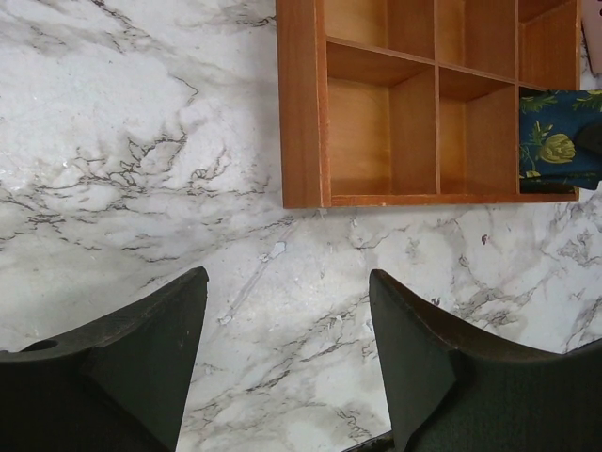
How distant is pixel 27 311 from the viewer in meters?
0.177

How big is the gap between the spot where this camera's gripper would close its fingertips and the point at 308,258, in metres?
0.101

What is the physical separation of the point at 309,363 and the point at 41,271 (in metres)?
0.167

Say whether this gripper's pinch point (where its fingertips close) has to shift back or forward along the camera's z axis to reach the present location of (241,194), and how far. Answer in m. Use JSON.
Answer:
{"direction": "forward", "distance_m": 0.077}

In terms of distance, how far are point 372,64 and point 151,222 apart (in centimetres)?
16.3

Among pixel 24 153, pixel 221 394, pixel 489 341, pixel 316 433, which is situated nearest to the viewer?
pixel 489 341

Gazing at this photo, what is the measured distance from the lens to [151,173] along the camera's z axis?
0.202 meters

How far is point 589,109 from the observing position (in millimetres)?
260

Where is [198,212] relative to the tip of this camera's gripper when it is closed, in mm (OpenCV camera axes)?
(-55, -29, 65)

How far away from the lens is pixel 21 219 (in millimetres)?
175

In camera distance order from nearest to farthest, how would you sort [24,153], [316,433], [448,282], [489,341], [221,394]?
[489,341], [24,153], [221,394], [316,433], [448,282]

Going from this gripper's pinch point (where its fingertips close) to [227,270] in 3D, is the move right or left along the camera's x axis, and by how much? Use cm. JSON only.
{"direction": "left", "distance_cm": 4.0}

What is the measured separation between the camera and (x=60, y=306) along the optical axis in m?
0.184

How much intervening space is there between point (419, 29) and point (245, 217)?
6.64 inches

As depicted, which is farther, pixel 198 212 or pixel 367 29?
pixel 367 29

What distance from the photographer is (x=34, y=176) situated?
0.177 metres

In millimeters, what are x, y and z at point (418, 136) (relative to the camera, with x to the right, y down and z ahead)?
(77, -64, 248)

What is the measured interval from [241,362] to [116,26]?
0.660 feet

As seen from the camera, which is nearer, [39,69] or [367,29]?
[39,69]

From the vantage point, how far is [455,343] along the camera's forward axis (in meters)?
0.076

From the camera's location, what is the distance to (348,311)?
0.266m

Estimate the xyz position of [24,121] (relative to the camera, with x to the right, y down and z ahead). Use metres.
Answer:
(-0.134, -0.052, 0.174)

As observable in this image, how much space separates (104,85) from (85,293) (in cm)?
10.8

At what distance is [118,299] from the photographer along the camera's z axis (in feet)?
0.643

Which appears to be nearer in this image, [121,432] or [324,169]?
[121,432]

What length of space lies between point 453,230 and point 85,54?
286 mm

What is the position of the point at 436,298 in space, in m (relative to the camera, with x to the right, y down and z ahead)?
(0.111, 0.056, 0.308)
